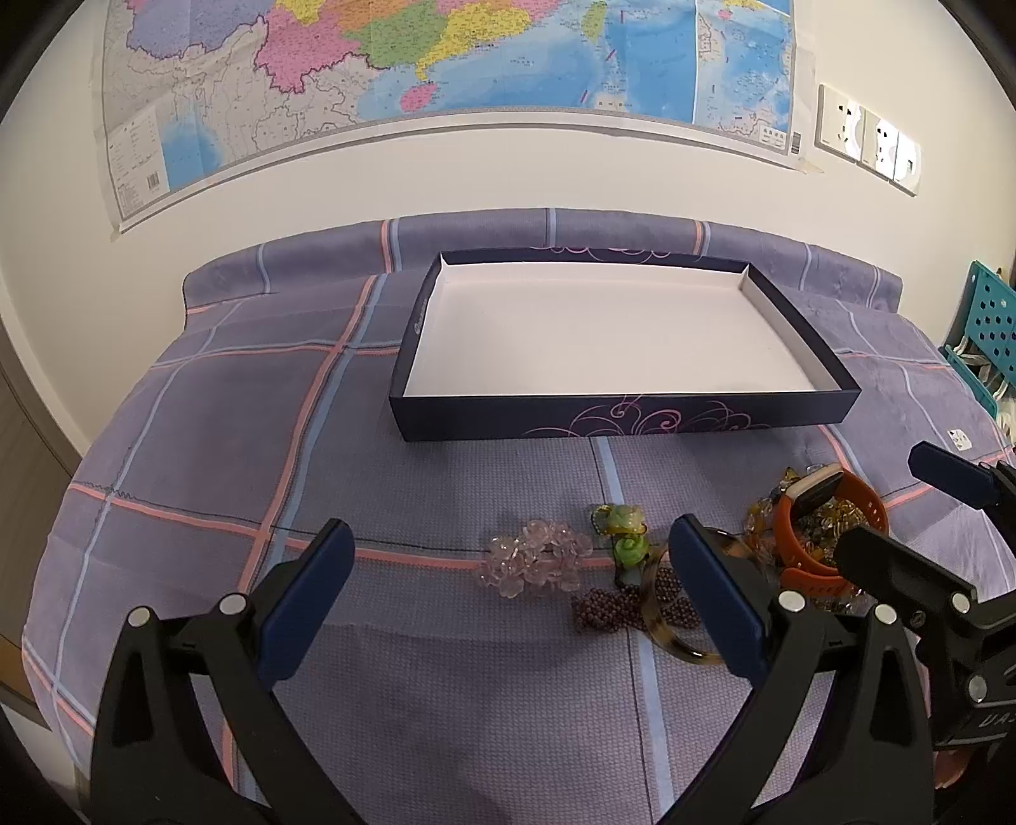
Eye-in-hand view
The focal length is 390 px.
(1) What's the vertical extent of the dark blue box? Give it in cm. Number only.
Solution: 2.6
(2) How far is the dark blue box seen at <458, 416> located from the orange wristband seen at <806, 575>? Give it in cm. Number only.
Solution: 17.8
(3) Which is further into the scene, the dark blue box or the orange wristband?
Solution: dark blue box
